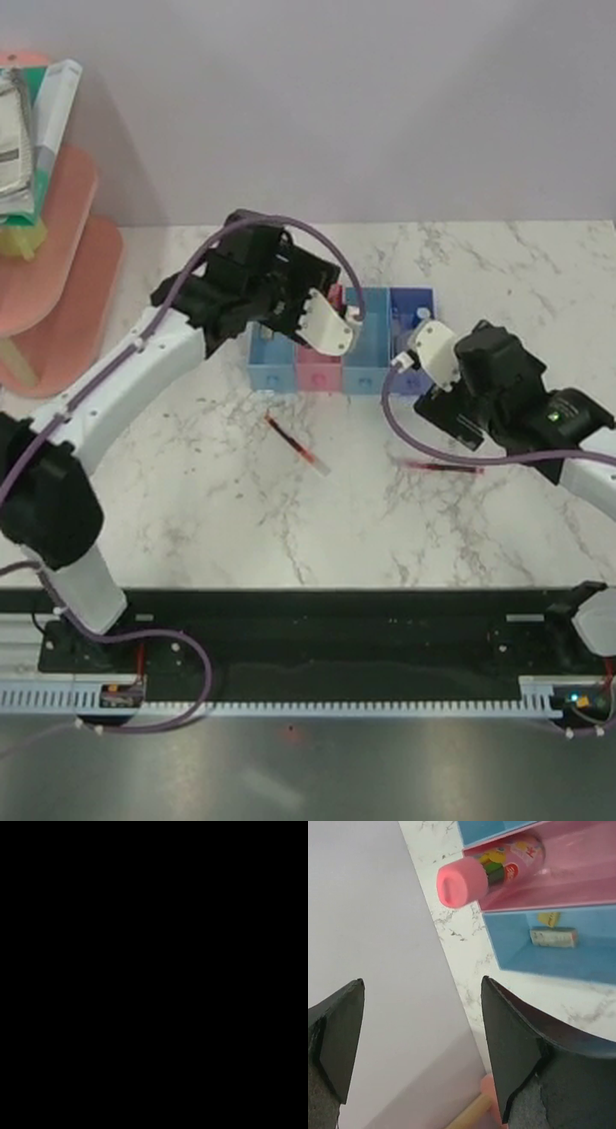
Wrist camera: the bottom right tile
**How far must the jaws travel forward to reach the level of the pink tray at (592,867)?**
Approximately 16 centimetres.

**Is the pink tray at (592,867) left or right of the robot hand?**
Right.

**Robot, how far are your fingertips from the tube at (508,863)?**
Approximately 19 centimetres.

